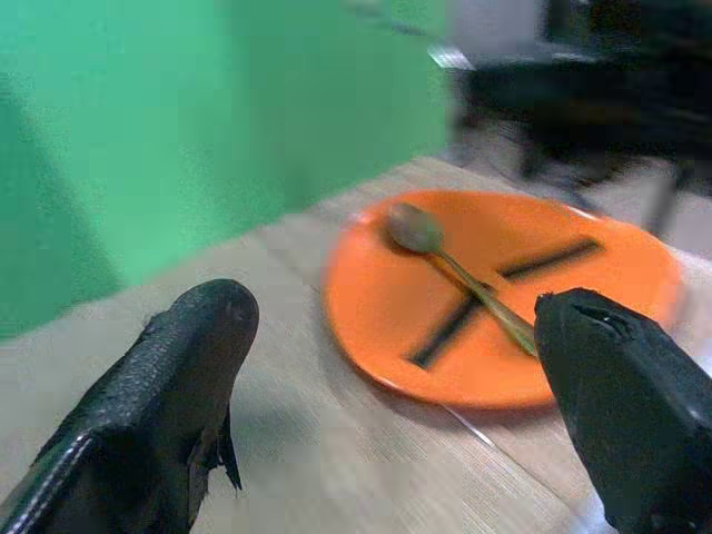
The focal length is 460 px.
How far back from the lens is point (124, 298) in inches? A rough figure will do. Don't use digits. fifteen inches
Can you estimate how far point (649, 324) is from point (384, 339) in inches? A rough figure will do. Don't use digits. nine inches
Point (124, 298) and point (468, 299): distance in inches? A rough figure will do. Don't use digits. eleven inches
How far away does point (649, 324) sit from the point where this was shot in inches? A rough figure will do. Don't use digits. three inches
Quick one: depth of point (60, 56) in inches? A rough figure will do. Don't use digits. twelve inches
Is point (206, 100) farther from the camera than point (468, 299)? Return a boolean. true
Is point (310, 401) at less than 30 inches from the camera? Return a boolean. true
